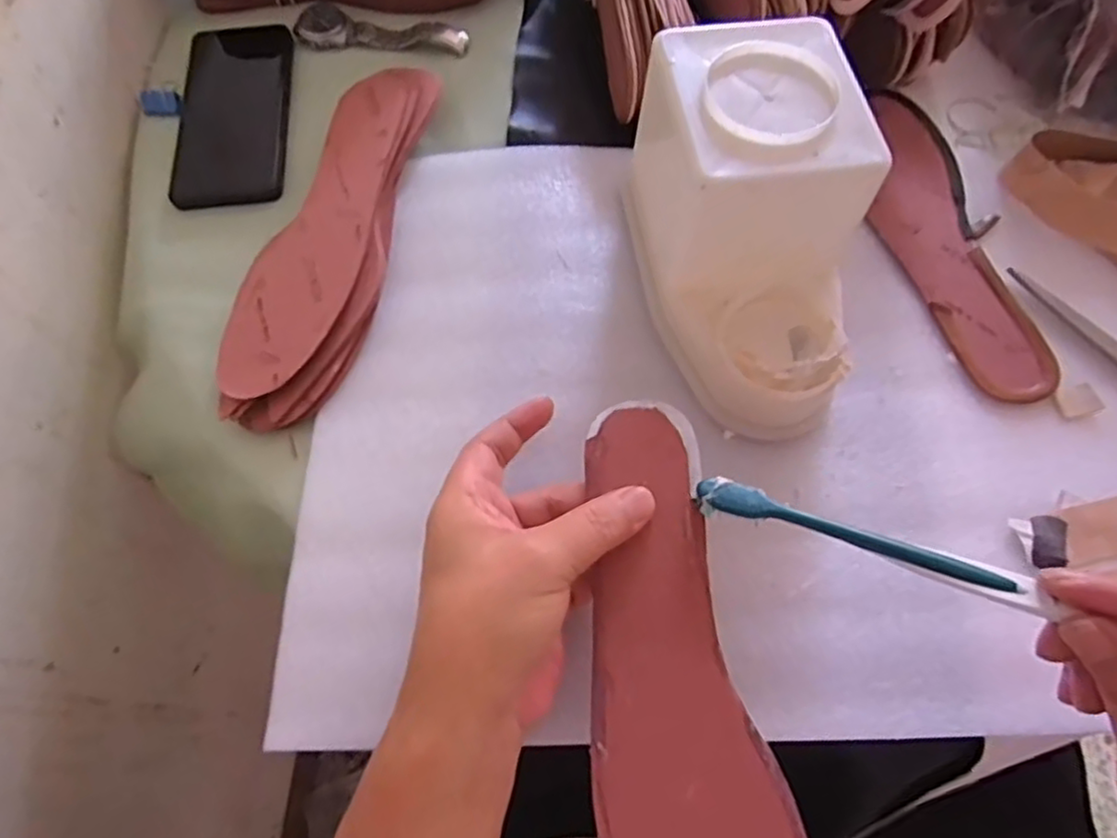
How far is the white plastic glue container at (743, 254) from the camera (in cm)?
37.8
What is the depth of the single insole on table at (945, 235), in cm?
44.9
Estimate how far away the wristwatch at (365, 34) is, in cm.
54.3
